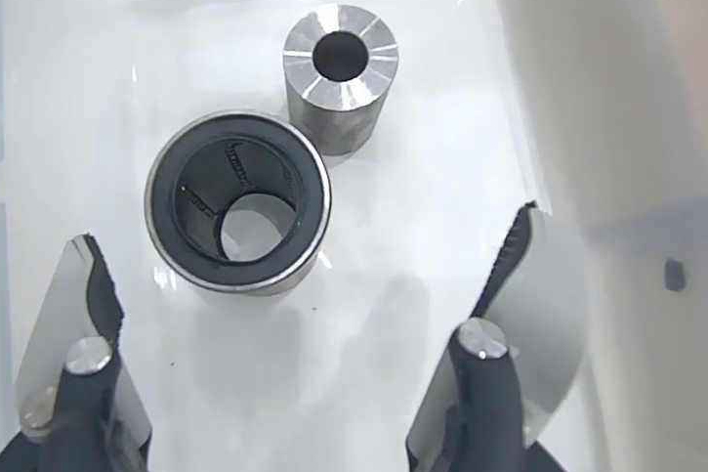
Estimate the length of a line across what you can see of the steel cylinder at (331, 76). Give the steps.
True size ≈ 3.7 cm
Endpoints: (281, 56), (386, 98)
Apparent size = √((386 - 281)² + (98 - 56)²) = 113 px
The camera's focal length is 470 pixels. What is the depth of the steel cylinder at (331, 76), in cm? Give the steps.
Depth = focal length × true size / apparent size = 470 × 3.7 / 113 = 15.4 cm
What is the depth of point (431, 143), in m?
0.198
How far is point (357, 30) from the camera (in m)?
0.153
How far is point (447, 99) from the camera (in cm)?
20.1
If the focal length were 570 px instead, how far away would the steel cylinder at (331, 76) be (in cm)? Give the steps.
Depth = focal length × true size / apparent size = 570 × 3.7 / 113 = 18.7 cm
